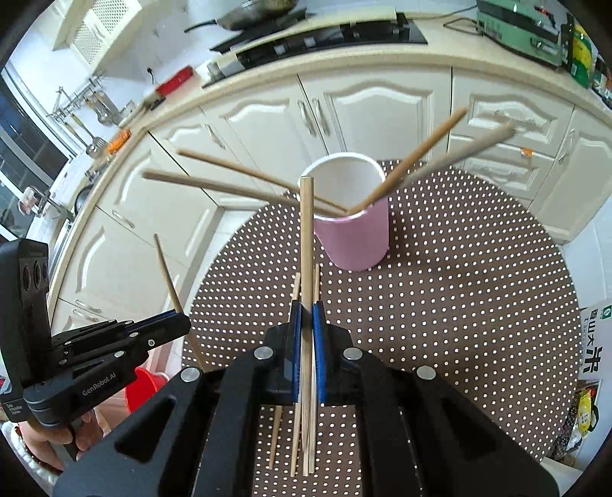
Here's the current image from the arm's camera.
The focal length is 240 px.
Distance between the point at column 492, row 276 and the point at column 465, row 287 please
In centimetres, please.
=> 3.9 centimeters
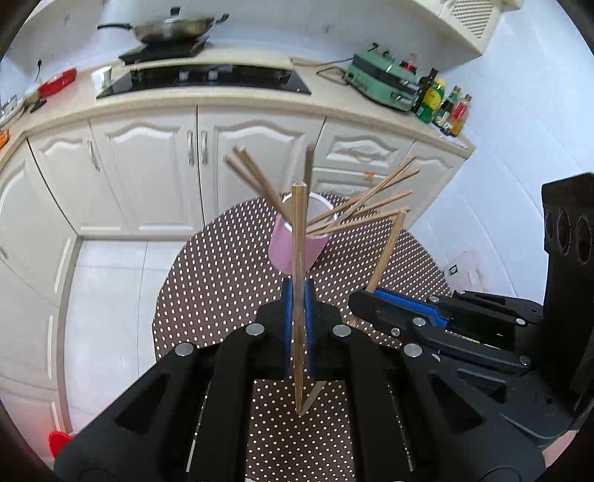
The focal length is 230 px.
Distance between the point at column 462, row 232 and the point at column 147, row 60 please
In centimetres, please.
=> 153.0 centimeters
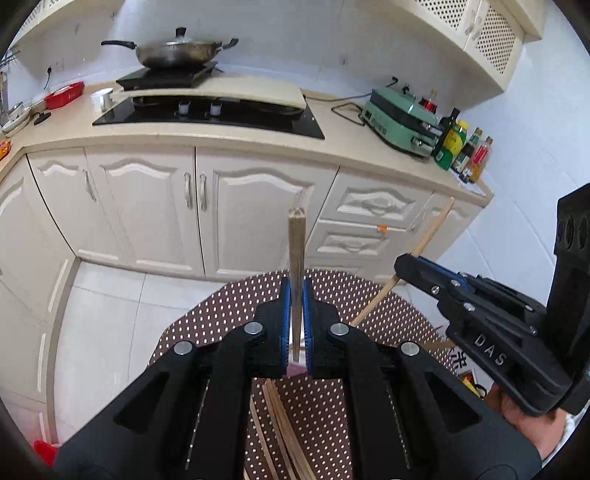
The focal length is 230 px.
Distance between the point at column 421, row 185 and the point at column 249, row 310 please
In centimetres, please.
=> 68.1 centimeters
